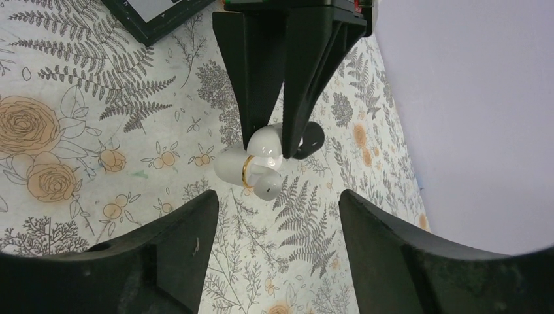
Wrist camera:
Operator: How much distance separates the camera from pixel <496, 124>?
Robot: about 50.2 centimetres
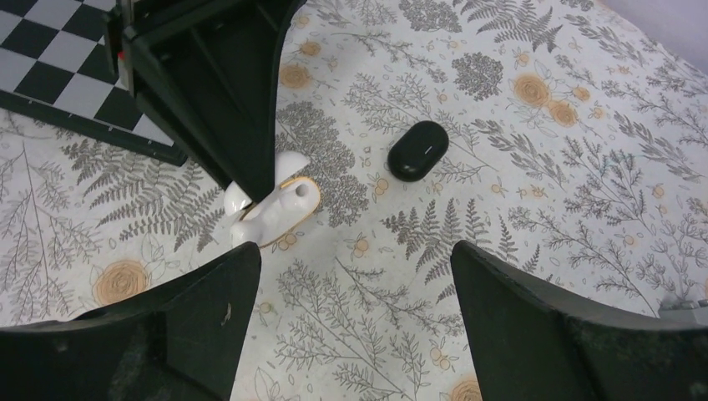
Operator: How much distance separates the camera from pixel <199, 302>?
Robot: about 9.3 centimetres
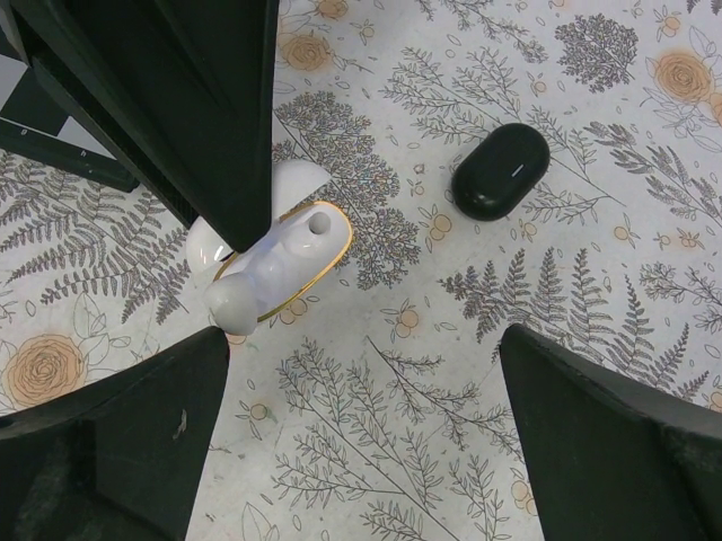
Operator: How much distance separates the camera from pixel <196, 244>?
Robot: about 14.4 centimetres
